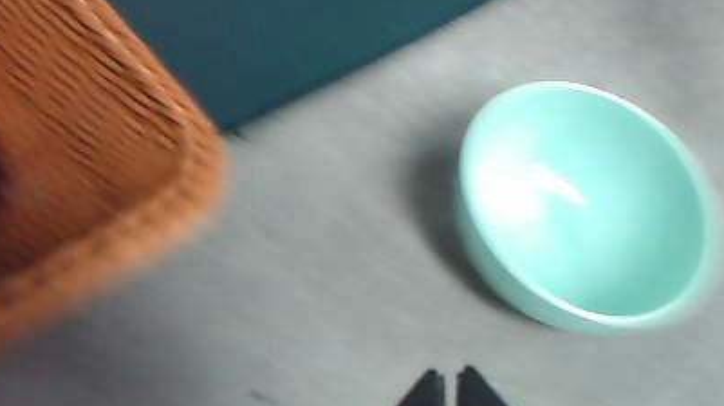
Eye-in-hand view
Distance from camera: which is greater, the bowl at <587, 204> or the basket at <58, 150>? It's the bowl.
From the basket at <58, 150>, how far is the bowl at <587, 204> in centimeters? A rough figure will do. 25 cm
I'm curious how wide the bowl at <587, 204> is. (in centimeters) A rough figure will do. Somewhere near 12 cm.
